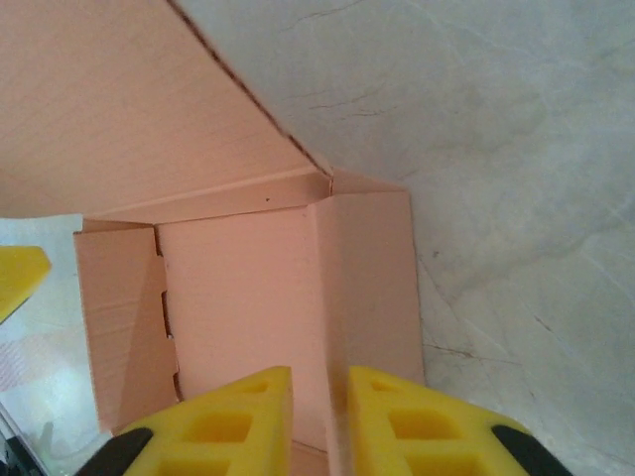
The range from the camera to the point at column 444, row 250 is 118 millimeters.
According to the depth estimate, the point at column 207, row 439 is 71 millimeters from the camera.
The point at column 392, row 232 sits 110 millimeters from the camera.
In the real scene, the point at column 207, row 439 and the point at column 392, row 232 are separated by 69 millimeters, point to point.
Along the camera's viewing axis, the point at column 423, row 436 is 72 millimeters out.
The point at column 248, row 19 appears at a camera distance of 156 millimeters.
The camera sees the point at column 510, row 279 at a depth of 108 millimeters.
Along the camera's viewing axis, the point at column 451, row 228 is 116 millimeters out.
